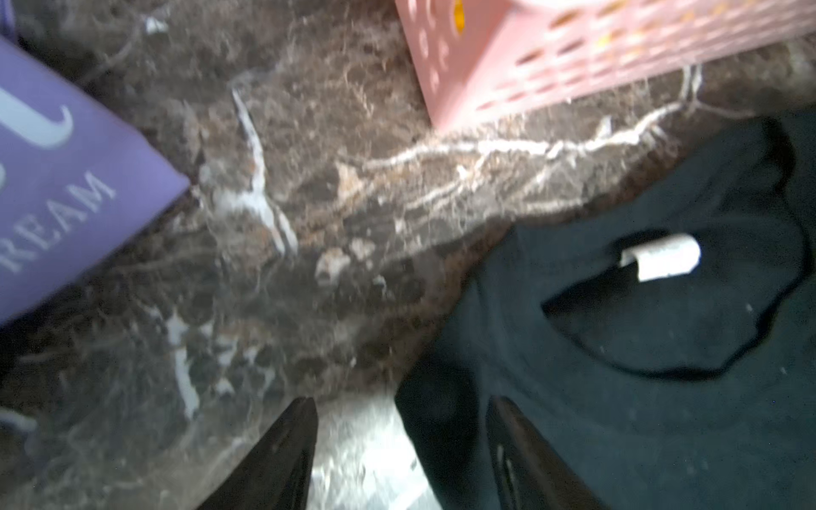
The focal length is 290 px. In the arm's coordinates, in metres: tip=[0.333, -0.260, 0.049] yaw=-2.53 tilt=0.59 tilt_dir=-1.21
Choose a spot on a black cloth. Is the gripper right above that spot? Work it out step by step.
Black cloth: at (661, 376)
Spot straight below the gripper: (389, 375)
Gap right in the picture ≈ 0.128 m
Gap up in the picture ≈ -0.003 m
Picture right, in the arm's axes = (cos(yaw), sin(yaw)) = (cos(-2.53), sin(-2.53)) = (-0.819, -0.574)
Picture up, in the arm's axes = (-sin(yaw), cos(yaw)) = (0.574, -0.819)
Move = gap right × picture right + gap up × picture up = 0.128 × (-0.819, -0.574) + (-0.003) × (0.574, -0.819) = (-0.107, -0.071) m
Target = tip + move = (0.333, -0.260) + (-0.107, -0.071) = (0.226, -0.331) m
Length of the move = √((-0.107)² + (-0.071)²) = 0.128 m
Lined up (within 0.02 m)? 0.128 ≥ 0.02, so no
